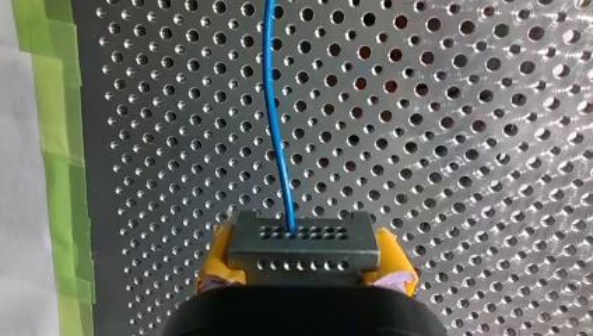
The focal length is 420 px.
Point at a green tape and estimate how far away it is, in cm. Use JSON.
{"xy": [46, 30], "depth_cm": 31.7}
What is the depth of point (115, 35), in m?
0.307
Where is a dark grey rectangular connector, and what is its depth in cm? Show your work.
Location: (319, 255)
Edges: (230, 247), (378, 249)
Size in pixels = sqrt((378 - 230)^2 + (249 - 247)^2) = 148 px
True size ≈ 3.9 cm
Distance = focal length * true size / size in pixels = 420 * 3.9 / 148 = 11.1 cm
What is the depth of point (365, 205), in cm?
31.8
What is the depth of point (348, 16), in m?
0.271
